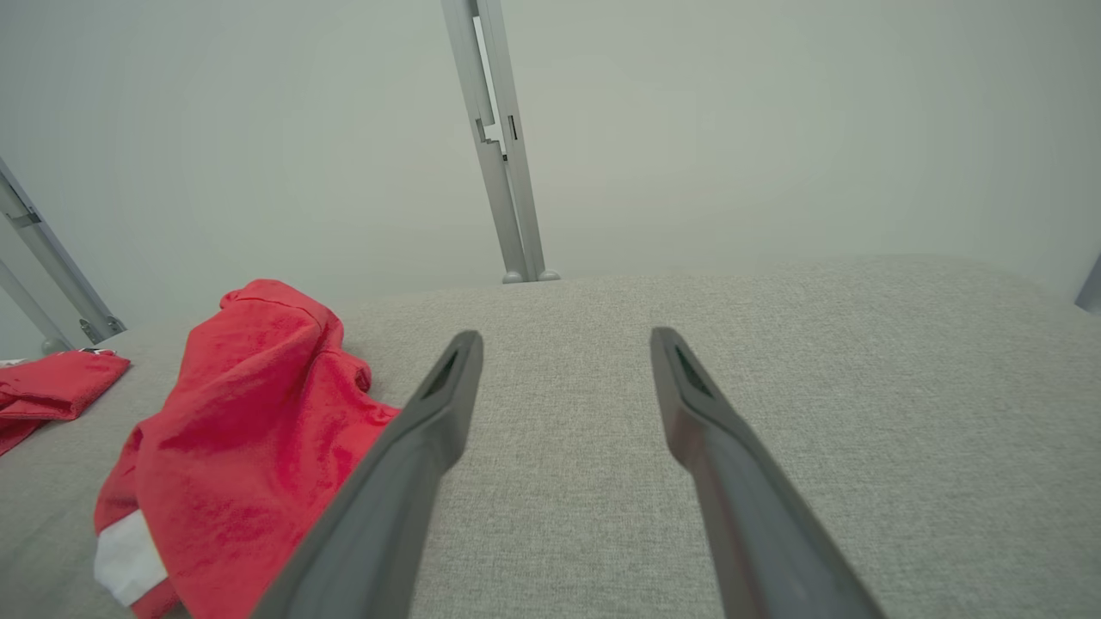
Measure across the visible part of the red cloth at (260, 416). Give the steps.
Physical size ≈ 16.7 cm
Opposite edges: (159, 554), (335, 316)
Size in pixels = √((335 - 159)² + (554 - 316)²) = 296 px
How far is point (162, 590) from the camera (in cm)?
18.8
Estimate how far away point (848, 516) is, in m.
0.190
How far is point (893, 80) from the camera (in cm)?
53.9
